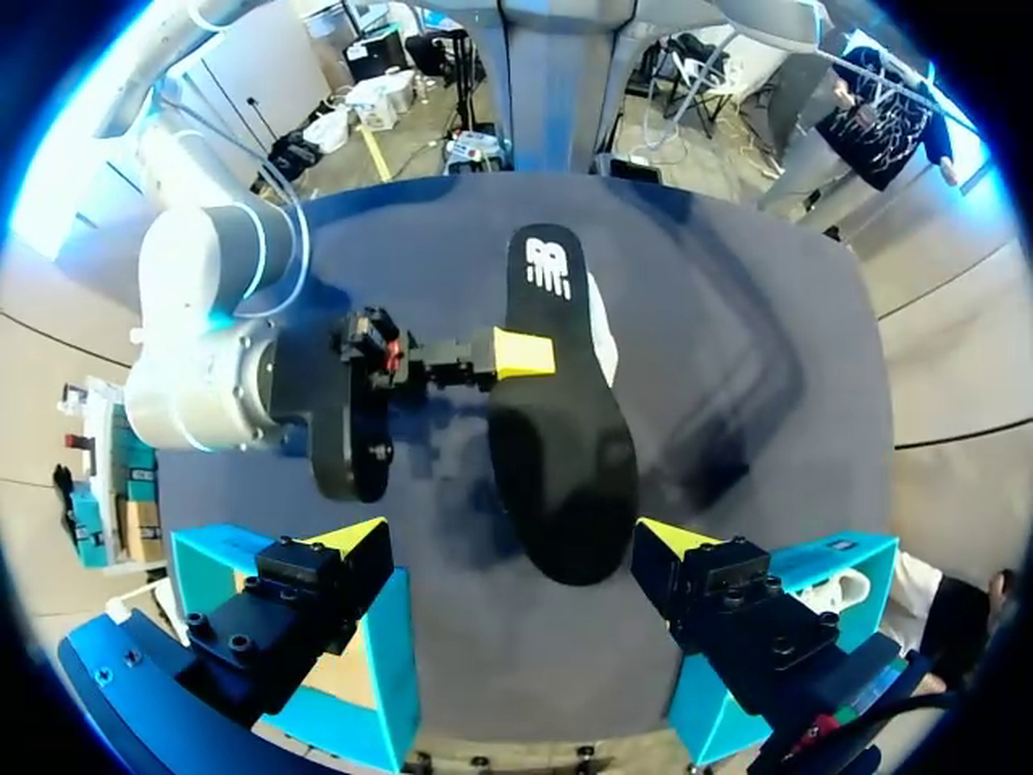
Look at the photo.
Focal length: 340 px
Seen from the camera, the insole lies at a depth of 20.0 cm.
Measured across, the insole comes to 7.8 cm.
